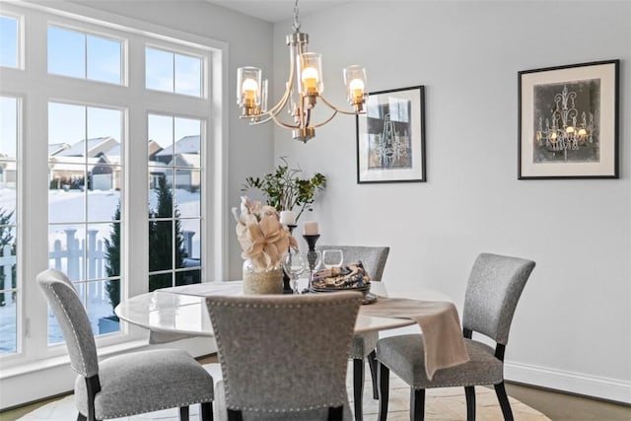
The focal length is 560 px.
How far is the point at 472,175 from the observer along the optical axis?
3.80m

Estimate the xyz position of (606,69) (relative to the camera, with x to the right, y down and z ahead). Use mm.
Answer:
(1695, -820, 3238)

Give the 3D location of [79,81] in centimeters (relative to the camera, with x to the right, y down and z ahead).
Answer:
(-153, -84, 362)

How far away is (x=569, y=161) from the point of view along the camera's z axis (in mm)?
3389

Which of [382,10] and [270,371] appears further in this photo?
[382,10]

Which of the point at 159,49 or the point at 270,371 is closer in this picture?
the point at 270,371

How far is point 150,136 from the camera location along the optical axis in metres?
4.09

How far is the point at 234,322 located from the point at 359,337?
1.29 metres

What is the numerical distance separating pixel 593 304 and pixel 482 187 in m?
0.99

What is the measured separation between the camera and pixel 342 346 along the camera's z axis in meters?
1.76

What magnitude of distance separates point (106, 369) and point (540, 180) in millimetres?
2721

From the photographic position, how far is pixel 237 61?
458 centimetres

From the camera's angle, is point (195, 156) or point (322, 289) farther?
point (195, 156)

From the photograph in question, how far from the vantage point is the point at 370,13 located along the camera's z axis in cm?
431

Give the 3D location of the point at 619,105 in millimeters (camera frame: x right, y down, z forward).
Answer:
(1752, -602, 3207)

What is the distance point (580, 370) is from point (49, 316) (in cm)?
329

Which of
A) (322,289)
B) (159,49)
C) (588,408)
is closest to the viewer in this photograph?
(322,289)

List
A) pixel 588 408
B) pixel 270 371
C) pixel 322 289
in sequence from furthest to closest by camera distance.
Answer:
pixel 588 408 > pixel 322 289 > pixel 270 371

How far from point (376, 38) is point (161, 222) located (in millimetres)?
2150

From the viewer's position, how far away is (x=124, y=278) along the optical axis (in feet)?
12.9

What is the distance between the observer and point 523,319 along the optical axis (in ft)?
11.9

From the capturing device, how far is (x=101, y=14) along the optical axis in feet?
12.0

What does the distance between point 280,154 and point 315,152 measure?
0.38 m
